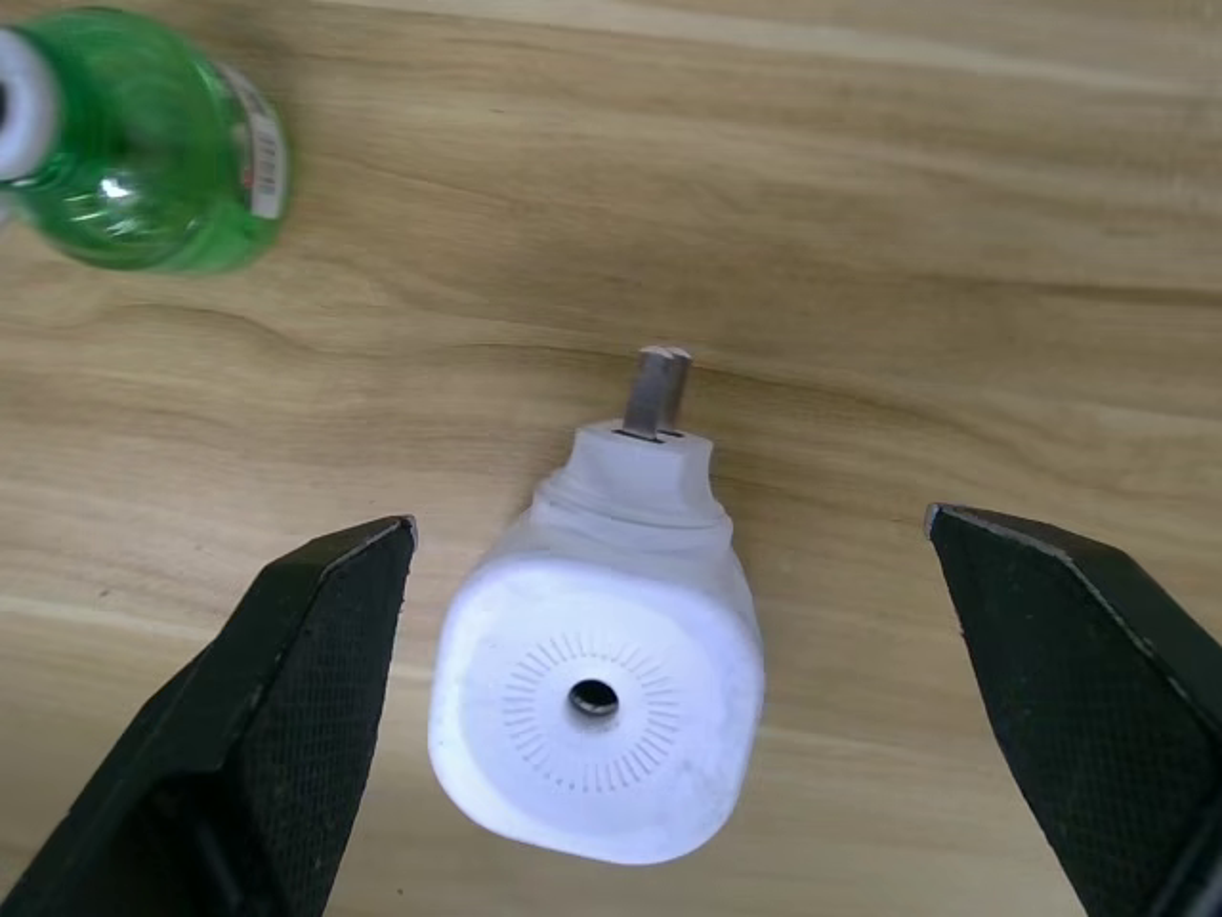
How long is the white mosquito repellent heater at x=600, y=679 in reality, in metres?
0.091 m
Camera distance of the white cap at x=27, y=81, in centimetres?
10.0 cm
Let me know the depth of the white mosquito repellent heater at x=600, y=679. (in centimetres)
11.3 cm
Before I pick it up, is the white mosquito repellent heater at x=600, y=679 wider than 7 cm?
No
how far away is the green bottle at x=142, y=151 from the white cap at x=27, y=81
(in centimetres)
1.8 cm
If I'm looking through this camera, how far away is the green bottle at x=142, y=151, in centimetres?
11.7 cm
